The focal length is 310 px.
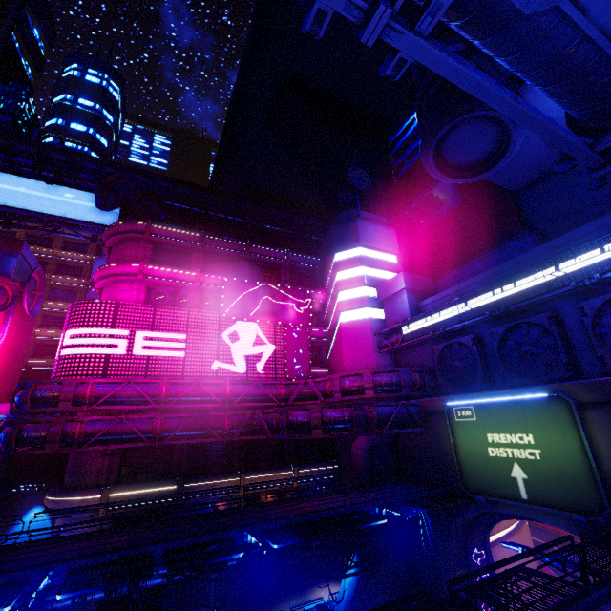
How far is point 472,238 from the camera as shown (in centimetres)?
3200

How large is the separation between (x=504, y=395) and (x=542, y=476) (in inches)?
168

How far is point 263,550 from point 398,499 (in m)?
10.4

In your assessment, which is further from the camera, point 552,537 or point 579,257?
point 552,537

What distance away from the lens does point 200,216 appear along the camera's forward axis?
139 feet

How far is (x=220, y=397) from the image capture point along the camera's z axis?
2606cm

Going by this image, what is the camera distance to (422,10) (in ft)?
10.6

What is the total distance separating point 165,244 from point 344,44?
128ft

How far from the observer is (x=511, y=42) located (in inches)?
157

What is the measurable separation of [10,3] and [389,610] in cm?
12194

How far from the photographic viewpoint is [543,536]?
4600 cm

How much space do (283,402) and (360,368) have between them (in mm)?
8550

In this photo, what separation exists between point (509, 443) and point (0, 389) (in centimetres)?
4497

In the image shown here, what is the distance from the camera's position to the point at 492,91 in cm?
398

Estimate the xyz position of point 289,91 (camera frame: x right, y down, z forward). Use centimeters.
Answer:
(-249, -3385, 4825)

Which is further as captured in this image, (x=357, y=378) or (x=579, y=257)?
(x=357, y=378)

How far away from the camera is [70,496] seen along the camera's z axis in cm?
2175

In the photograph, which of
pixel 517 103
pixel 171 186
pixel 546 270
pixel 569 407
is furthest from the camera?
pixel 171 186

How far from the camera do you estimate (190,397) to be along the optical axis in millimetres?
25047

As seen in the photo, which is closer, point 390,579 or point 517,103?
point 517,103

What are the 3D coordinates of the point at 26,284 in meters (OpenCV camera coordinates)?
(-27.36, -2.10, 29.94)

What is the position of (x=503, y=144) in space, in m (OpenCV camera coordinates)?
(12.21, -9.91, 18.83)

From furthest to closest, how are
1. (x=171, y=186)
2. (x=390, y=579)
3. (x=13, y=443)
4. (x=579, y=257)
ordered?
(x=171, y=186)
(x=390, y=579)
(x=13, y=443)
(x=579, y=257)
